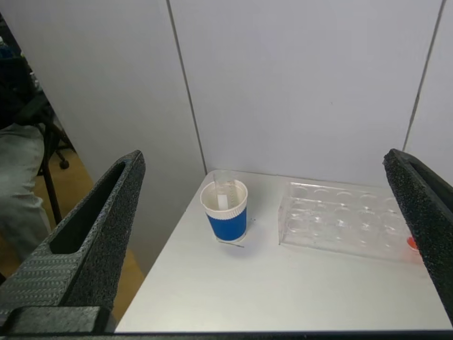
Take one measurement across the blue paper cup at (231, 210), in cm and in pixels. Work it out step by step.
Actual span ~ 6.8 cm
Opposite edges: (205, 210), (246, 210)
Span in the image = 246 - 205 = 41 px
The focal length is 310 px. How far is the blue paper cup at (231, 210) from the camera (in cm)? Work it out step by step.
Depth = focal length * actual span / span in the image = 310 * 6.8 / 41 = 51.4 cm
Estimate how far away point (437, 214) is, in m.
0.087
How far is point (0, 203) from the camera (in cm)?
107.4
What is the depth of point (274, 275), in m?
0.493
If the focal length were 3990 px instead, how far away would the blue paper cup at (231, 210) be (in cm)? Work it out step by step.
Depth = focal length * actual span / span in the image = 3990 * 6.8 / 41 = 661.8 cm
